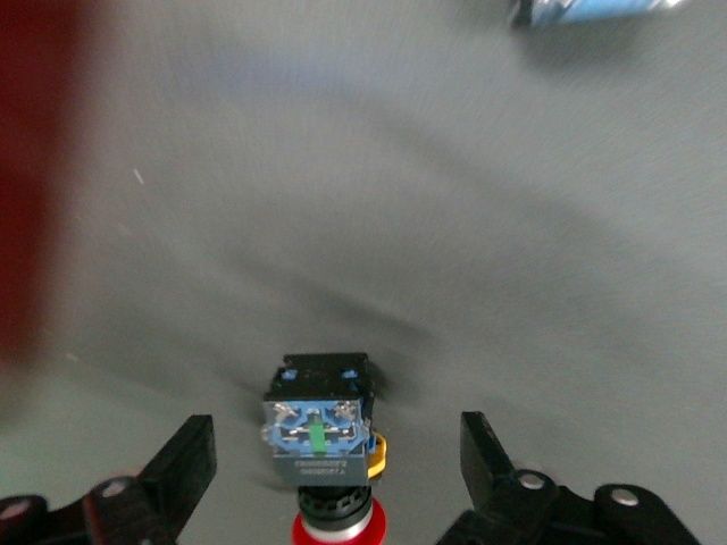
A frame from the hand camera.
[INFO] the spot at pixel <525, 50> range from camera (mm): 123
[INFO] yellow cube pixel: yellow cube not visible
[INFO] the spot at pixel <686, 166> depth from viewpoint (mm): 131
